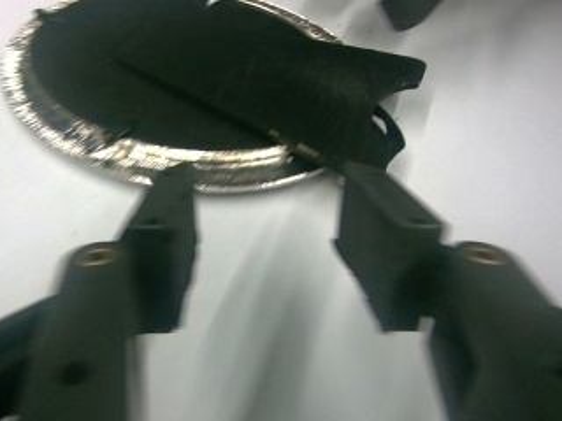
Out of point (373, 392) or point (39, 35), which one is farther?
point (39, 35)

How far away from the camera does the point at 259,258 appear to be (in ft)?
0.437

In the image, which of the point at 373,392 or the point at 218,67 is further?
the point at 218,67

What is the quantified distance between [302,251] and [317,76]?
0.248 feet

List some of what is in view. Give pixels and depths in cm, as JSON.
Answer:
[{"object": "stand", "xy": [295, 83], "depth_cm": 16.1}]

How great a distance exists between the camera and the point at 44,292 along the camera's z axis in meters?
0.121

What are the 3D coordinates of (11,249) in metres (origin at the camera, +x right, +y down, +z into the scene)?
(-0.097, 0.014, 0.128)

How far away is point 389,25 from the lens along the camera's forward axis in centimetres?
20.9

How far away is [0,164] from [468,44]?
228mm

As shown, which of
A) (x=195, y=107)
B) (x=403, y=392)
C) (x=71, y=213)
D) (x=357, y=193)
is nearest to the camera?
(x=357, y=193)

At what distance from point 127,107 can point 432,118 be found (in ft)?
0.439

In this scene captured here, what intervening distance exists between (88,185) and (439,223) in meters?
0.127

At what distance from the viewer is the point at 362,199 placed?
9.1 cm

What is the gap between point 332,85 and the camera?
15.9 centimetres

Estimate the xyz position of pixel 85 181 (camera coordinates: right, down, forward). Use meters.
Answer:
(-0.078, -0.012, 0.145)

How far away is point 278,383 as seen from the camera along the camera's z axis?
0.113m

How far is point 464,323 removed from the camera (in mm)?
64

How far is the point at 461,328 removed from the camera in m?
0.066
